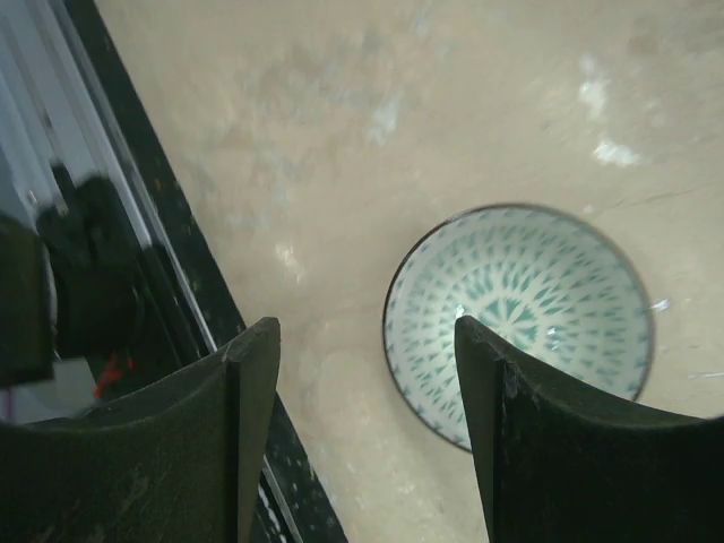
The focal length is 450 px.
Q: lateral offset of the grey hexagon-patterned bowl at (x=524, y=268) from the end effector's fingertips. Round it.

8cm right

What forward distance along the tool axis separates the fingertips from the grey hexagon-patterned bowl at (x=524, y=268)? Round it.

about 6cm

